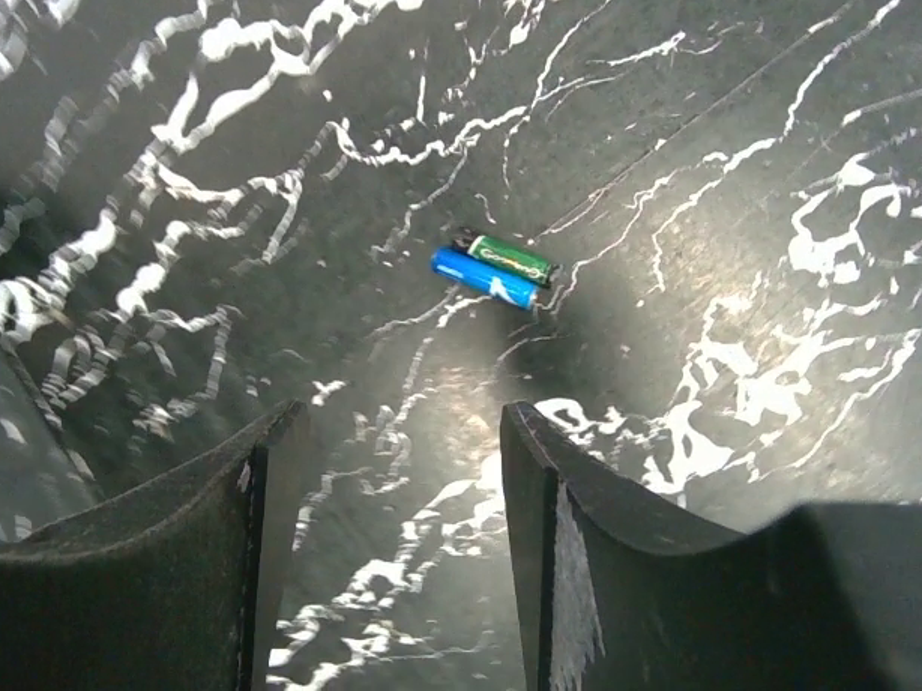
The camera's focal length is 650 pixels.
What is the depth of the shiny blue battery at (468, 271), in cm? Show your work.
Physical span: about 4.4 cm
Opposite edges: (432, 256), (536, 299)
Span in the image = sqrt((536 - 432)^2 + (299 - 256)^2) = 113 px
Depth = focal length * physical span / span in the image = 650 * 4.4 / 113 = 25.3 cm
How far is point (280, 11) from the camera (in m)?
0.276
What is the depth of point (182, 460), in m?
0.303
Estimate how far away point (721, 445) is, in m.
0.241
